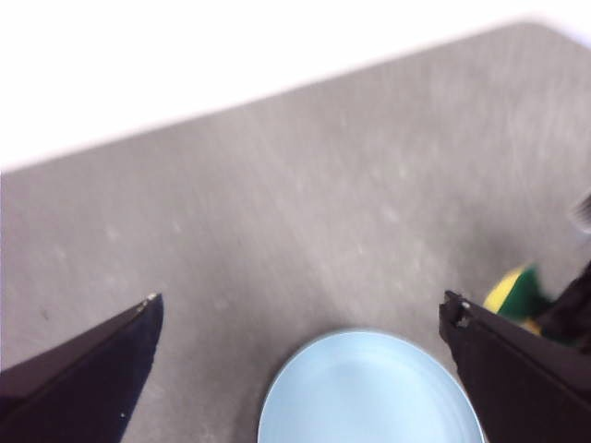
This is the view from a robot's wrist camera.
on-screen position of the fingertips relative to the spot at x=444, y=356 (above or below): above
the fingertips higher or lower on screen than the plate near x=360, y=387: higher
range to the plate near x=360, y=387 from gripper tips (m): 0.323
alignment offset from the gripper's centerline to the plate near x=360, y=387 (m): 0.058 right, 0.229 down
